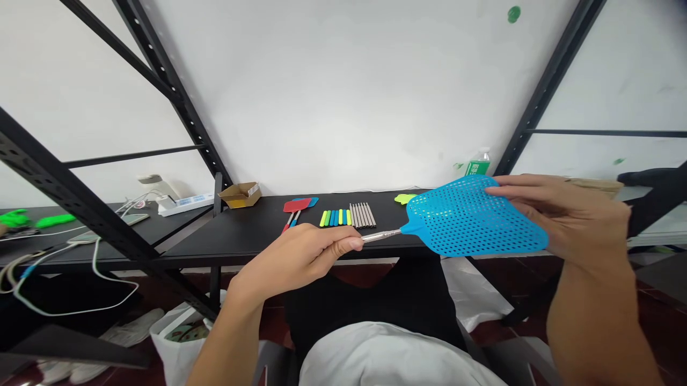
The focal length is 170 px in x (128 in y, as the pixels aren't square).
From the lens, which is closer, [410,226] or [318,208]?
[410,226]

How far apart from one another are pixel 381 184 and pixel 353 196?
0.14 metres

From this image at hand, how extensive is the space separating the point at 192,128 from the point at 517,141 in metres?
1.17

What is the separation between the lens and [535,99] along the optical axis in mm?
545

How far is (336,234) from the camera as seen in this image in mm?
185

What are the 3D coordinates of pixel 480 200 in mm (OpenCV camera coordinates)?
(138, 10, 177)

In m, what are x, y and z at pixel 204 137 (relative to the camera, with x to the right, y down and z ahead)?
(-0.507, -0.266, 0.608)

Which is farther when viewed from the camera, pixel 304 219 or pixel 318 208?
pixel 318 208

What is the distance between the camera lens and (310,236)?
171 mm

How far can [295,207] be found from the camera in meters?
0.62

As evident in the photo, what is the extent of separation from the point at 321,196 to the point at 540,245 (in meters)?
0.64

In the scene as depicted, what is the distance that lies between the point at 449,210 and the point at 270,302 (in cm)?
73.7

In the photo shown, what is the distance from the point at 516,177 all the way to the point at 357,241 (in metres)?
0.19

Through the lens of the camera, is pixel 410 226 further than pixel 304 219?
No

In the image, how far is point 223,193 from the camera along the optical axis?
64.1cm

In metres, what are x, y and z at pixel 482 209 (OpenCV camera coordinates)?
(0.138, 0.022, 0.174)

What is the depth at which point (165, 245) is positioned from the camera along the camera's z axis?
0.47 meters

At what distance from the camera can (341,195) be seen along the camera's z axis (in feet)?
2.37

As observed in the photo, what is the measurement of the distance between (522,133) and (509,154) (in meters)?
0.10

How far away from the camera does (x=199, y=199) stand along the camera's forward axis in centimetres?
68.6

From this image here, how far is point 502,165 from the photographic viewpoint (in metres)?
0.71
